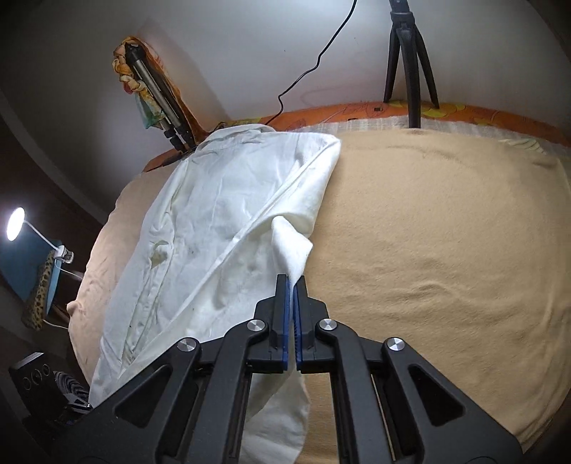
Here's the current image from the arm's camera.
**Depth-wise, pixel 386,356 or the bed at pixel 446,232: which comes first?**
pixel 386,356

